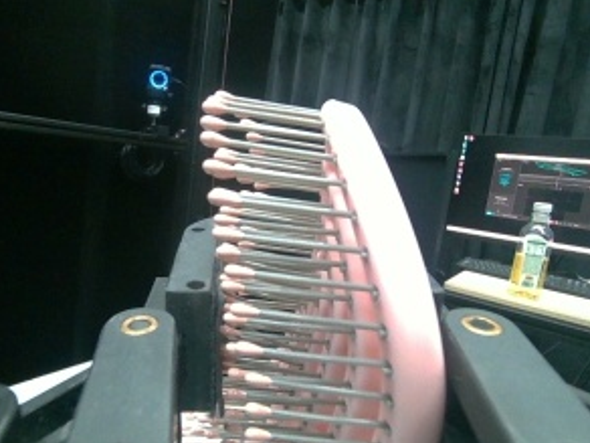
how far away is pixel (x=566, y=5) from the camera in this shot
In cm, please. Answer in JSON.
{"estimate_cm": 175}
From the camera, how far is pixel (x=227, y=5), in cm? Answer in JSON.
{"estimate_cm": 142}
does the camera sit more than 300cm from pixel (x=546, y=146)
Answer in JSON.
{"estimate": false}
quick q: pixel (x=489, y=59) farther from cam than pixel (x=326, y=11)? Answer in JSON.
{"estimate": false}
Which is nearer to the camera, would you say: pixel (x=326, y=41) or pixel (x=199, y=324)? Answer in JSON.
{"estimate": "pixel (x=199, y=324)"}
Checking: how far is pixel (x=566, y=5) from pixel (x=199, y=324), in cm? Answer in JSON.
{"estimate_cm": 212}
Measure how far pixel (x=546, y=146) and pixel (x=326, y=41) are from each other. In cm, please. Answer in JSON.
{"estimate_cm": 117}
